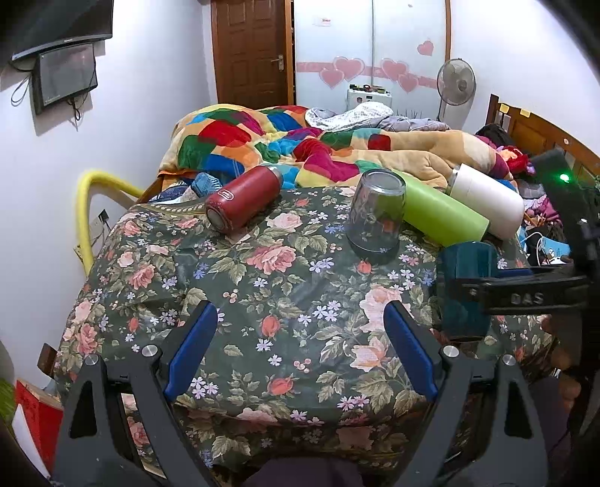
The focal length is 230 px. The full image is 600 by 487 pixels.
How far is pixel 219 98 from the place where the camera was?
88.85 inches

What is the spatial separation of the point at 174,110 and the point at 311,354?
7.074 feet

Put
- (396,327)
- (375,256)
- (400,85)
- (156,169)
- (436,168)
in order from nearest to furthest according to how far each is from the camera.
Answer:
(396,327) → (375,256) → (436,168) → (156,169) → (400,85)

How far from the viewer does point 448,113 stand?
165.6cm

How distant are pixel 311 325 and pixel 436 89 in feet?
8.073

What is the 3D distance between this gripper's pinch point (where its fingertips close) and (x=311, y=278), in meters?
0.122

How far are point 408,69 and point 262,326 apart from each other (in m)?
2.356

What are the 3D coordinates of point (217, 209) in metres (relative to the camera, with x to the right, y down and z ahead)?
(-0.104, -0.040, 0.274)

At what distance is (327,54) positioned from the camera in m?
1.514

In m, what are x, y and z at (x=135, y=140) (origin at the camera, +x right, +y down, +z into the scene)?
(-1.095, -0.672, 1.129)

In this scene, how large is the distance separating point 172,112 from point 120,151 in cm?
78.0

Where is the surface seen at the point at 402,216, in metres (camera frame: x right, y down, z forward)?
(0.121, -0.030, 0.253)

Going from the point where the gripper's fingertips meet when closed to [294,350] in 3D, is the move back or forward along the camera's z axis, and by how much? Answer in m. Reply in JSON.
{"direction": "forward", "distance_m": 0.063}

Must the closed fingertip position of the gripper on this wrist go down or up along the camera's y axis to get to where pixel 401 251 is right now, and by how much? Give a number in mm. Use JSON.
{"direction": "up", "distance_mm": 23}

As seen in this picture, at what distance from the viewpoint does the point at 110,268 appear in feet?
1.007

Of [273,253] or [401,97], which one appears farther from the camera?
[401,97]

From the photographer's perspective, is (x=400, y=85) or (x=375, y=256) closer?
(x=375, y=256)

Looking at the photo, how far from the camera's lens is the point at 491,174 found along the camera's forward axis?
0.585 meters

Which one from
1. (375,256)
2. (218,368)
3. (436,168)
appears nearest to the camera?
(218,368)

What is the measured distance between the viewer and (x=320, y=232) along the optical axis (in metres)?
0.303

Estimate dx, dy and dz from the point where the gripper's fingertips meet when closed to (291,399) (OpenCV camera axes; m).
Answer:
(-0.008, 0.097, 0.029)

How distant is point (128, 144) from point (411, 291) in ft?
5.315

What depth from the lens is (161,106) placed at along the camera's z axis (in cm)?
134.5

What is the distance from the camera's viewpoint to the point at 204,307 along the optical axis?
3.86 inches

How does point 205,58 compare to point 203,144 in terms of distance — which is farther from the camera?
point 205,58

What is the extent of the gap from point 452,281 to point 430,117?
7.775 ft

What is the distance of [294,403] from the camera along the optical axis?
0.157 meters
